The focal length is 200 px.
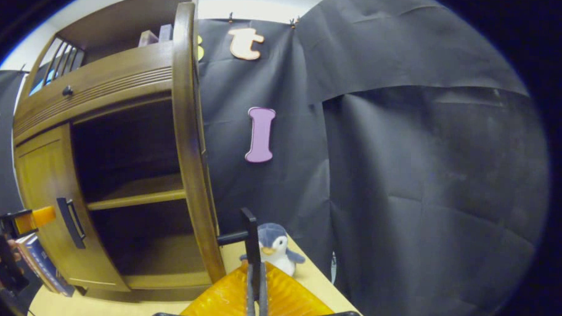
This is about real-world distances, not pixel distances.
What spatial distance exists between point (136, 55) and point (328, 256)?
1425 millimetres

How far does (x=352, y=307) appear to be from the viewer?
34.8 centimetres

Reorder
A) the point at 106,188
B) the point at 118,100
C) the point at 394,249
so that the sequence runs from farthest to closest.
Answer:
the point at 394,249
the point at 106,188
the point at 118,100

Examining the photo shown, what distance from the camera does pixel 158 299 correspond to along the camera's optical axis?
0.39 meters

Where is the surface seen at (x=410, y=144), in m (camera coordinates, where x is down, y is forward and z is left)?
(-0.062, 0.504, -0.388)

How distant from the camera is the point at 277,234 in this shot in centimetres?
48.0

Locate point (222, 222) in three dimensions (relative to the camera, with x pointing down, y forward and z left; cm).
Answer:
(40.5, 100.8, 32.1)

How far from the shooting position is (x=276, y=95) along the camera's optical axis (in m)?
1.06

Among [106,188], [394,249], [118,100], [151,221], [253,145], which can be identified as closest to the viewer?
[118,100]

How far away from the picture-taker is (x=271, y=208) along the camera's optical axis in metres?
1.09

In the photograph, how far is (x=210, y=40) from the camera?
0.93 metres

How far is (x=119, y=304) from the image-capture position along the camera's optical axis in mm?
300

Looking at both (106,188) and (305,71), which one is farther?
(305,71)

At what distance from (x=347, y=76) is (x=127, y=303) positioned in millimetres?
1244

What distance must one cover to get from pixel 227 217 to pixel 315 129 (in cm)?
74.6

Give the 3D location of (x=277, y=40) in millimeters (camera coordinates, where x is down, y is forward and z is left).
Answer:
(-865, 1071, -11)

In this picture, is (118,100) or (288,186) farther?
(288,186)

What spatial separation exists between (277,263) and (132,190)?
1.563 feet

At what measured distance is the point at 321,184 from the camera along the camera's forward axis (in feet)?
3.62

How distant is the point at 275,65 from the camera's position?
1051 millimetres

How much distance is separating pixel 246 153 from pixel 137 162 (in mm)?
560

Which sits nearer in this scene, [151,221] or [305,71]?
[151,221]

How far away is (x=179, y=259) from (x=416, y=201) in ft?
2.59
